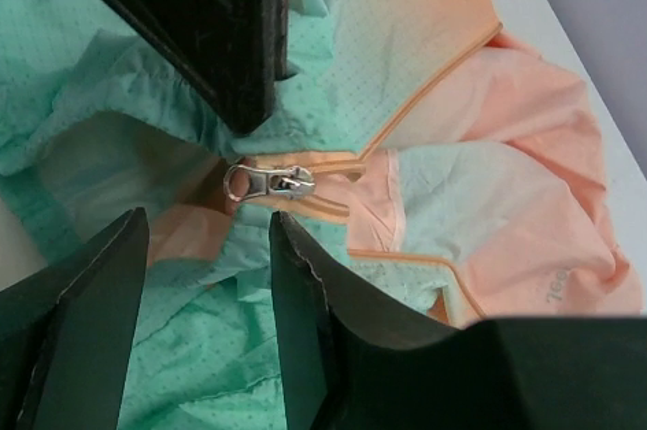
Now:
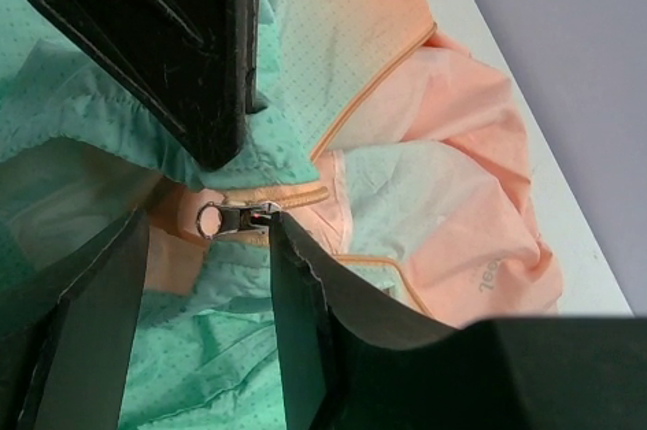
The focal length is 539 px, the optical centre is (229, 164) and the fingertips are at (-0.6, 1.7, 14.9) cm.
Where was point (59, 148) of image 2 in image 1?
[112, 132]
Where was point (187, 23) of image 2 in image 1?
out of view
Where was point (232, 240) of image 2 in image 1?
[260, 204]
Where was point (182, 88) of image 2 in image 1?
[213, 54]
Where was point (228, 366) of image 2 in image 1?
[271, 354]
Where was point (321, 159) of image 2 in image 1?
[374, 156]
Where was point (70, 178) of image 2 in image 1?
[125, 165]
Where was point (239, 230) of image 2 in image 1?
[267, 194]
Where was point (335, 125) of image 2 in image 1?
[390, 122]
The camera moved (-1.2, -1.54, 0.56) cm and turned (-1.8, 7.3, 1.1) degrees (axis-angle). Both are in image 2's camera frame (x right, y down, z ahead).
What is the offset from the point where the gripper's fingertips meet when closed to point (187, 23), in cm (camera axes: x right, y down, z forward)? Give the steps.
Match in image 1: out of view, so can't triangulate
Estimated depth ≈ 14.2 cm
Right of the camera = (x - centre x) · depth / focal length = (187 - 229) · 14.2 / 539 = -1.1 cm
Down from the camera = (y - centre y) · depth / focal length = (23 - 164) · 14.2 / 539 = -3.7 cm
From the fingertips = (right, down, depth) - fingertips = (-1.1, -3.7, 14.2) - (-0.6, 1.7, 14.9) = (-0.5, -5.4, -0.7) cm
Between the fingers? no
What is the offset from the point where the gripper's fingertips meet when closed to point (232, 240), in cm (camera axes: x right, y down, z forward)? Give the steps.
Match in image 1: (260, 204)
Lens distortion: small
With the camera's turn undone = (260, 204) rotated by (1.8, -7.3, -1.1) degrees = (192, 187)
Shift in y = 187 - 240 = -53 px
Pixels from centre = 187 - 164 = 23 px
Depth = (focal length · move down - pixels from centre · move ahead) / shift = (539 · (-1.54) - 23 · 0.56) / (-53) = (-830.06 - 12.88) / (-53) = -842.94 / (-53) = 15.9 cm
Right of the camera = (x - centre x) · depth / focal length = (232 - 229) · 15.9 / 539 = 0.1 cm
Down from the camera = (y - centre y) · depth / focal length = (240 - 164) · 15.9 / 539 = 2.2 cm
From the fingertips = (right, down, depth) - fingertips = (0.1, 2.2, 15.9) - (-0.6, 1.7, 14.9) = (0.7, 0.5, 1.0) cm
Between the fingers? maybe
